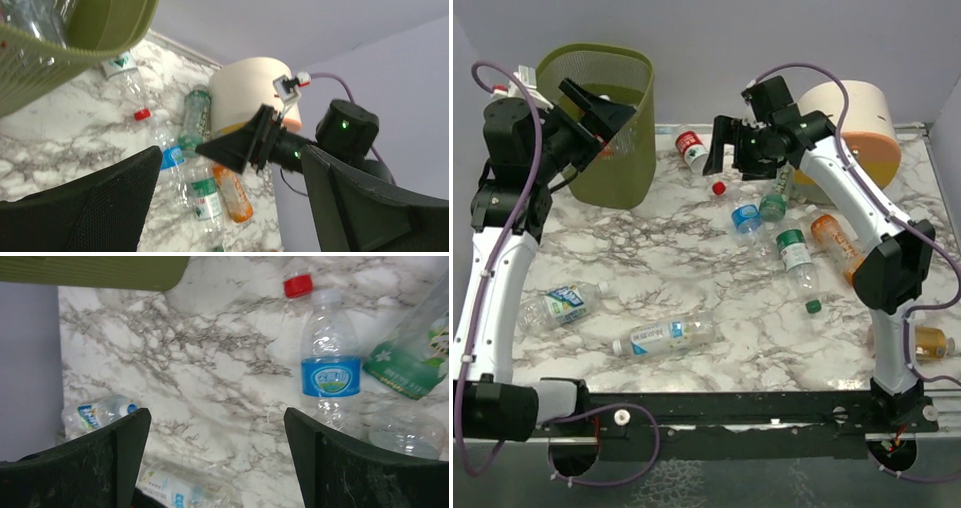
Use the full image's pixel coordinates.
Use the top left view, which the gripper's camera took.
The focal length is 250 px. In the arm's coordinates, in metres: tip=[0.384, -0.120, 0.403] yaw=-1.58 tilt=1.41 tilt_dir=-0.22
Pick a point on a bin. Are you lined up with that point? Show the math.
Bin: pixel (116, 14)
Where the gripper would land, going straight down: (25, 199)
Offset right in the picture ≈ -0.028 m (measured in the arm's xy plane; from this camera angle, the point appears right of the landing spot)
Offset up in the picture ≈ 0.198 m
Picture right, in the arm's axes = (cos(yaw), sin(yaw)) = (cos(-1.58), sin(-1.58)) = (-0.009, -1.000)
Picture up, in the arm's axes = (-sin(yaw), cos(yaw)) = (1.000, -0.009)
Move = offset right · picture right + offset up · picture up = -0.028 · (-0.009, -1.000) + 0.198 · (1.000, -0.009) = (0.198, 0.026) m
Goal = tip + move = (0.384, -0.120) + (0.198, 0.026) = (0.582, -0.094) m
Length of the move = √(0.198² + 0.026²) = 0.200 m
Lined up (within 0.02 m)? 0.200 ≥ 0.02, so no
